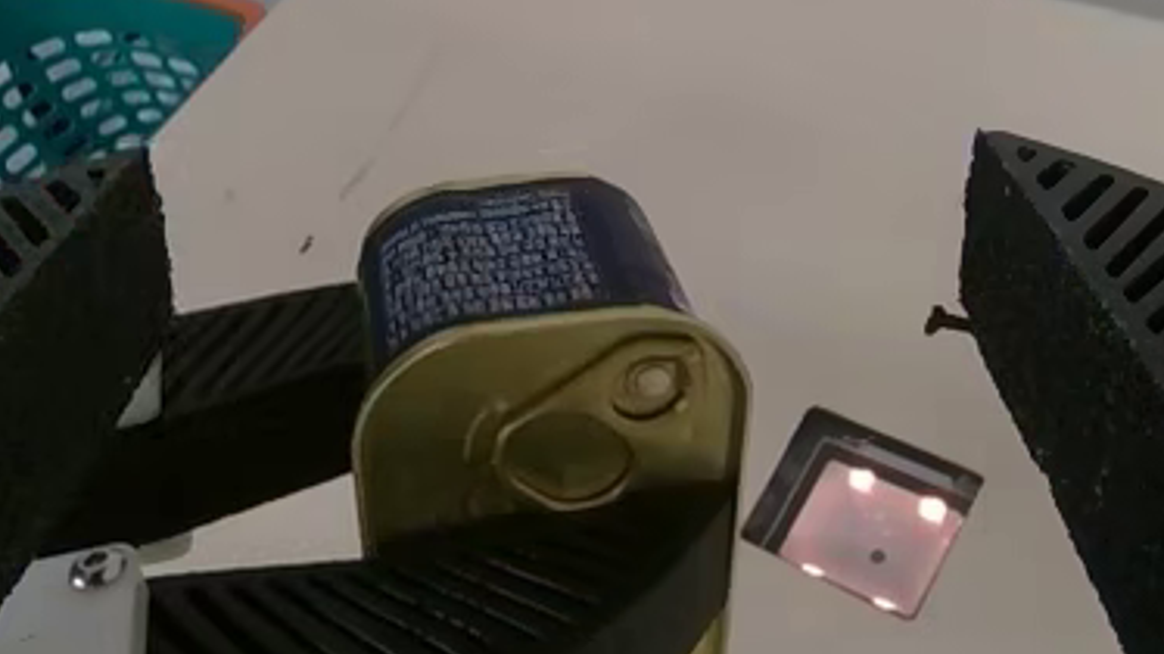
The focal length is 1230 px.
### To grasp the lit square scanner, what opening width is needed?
6.1 centimetres.

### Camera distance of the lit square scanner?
38.6 centimetres.

